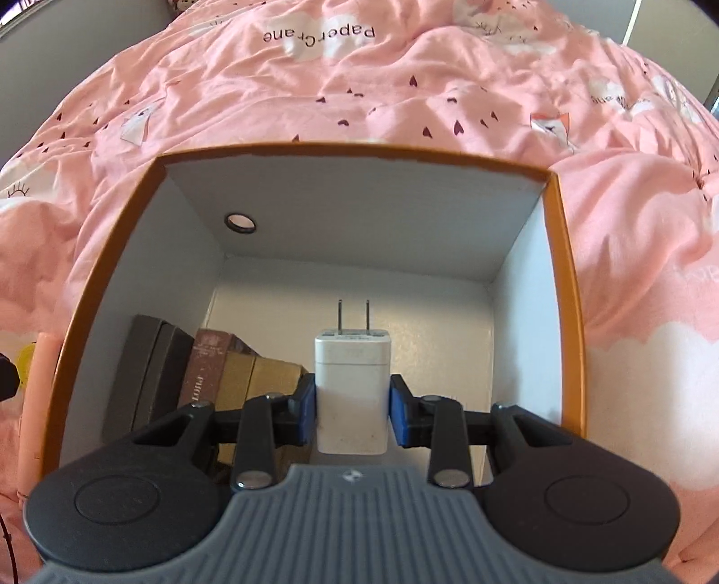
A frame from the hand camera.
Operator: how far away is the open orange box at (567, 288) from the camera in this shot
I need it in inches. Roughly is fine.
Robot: It's 5 inches away.
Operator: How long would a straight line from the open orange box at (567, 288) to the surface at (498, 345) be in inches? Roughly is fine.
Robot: ~4 inches
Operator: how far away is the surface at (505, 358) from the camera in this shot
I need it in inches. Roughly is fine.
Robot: Approximately 8 inches.
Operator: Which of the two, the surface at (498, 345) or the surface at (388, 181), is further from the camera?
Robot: The surface at (498, 345) is the farther one.
